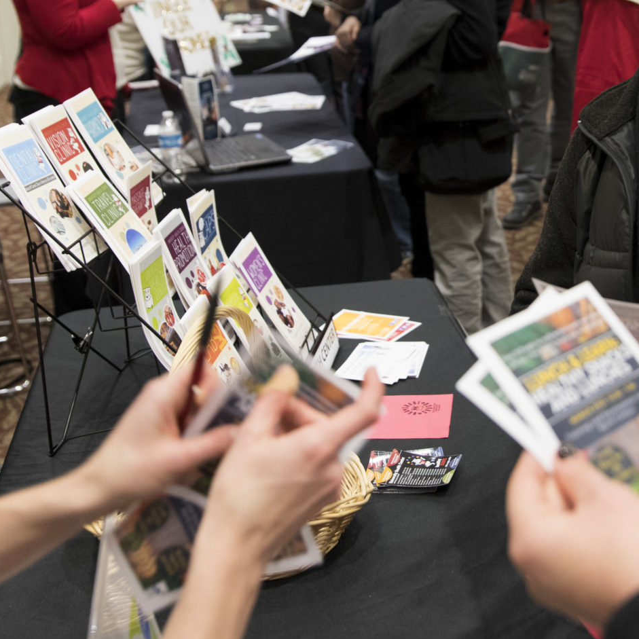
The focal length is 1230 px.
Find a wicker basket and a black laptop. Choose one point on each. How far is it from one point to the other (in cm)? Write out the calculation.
Wicker basket: at (339, 508), depth ≈ 106.1 cm
Black laptop: at (219, 144), depth ≈ 240.0 cm
Offset across the image ≈ 53.1 cm
Depth offset = 240.0 − 106.1 = 133.9 cm
Total distance = √(offset across the image² + depth offset²) = √(53.1² + 133.9²) = 144.0 cm
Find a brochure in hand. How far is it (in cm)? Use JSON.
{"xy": [598, 396], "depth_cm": 75.2}
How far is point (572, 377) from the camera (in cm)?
75.6
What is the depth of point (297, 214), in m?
2.250
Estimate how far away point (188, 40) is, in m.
2.605
